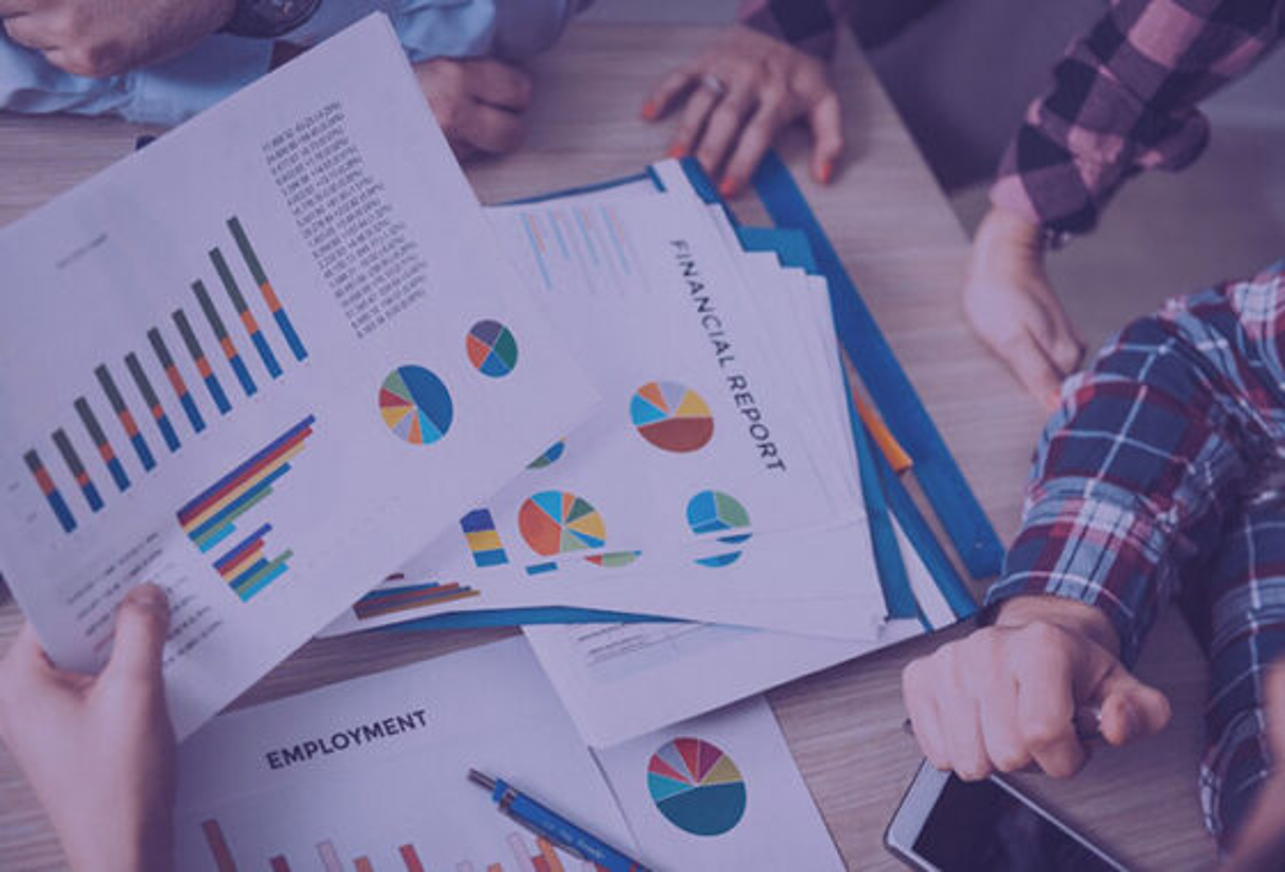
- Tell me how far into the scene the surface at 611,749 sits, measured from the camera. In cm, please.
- It's about 54.9 cm away.
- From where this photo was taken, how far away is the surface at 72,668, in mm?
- 476 mm, roughly.
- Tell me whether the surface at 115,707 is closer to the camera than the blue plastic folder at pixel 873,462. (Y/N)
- Y
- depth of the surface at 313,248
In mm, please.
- Maybe 515 mm.
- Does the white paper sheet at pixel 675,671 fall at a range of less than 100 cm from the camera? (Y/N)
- Y
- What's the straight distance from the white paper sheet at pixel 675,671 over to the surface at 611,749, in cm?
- 3.9 cm
